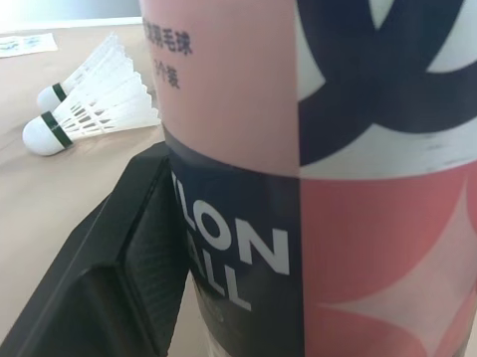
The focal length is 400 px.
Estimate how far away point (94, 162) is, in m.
0.236
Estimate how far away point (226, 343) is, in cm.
6.8
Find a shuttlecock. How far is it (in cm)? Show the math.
Pixel: (106, 58)
Endpoints: (41, 111), (121, 45)
Apparent size = √((121 - 41)² + (111 - 45)²) = 104 px
Real size ≈ 7.7 cm
Depth = focal length · real size / apparent size = 400 · 7.7 / 104 = 29.6 cm
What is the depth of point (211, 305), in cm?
6.7
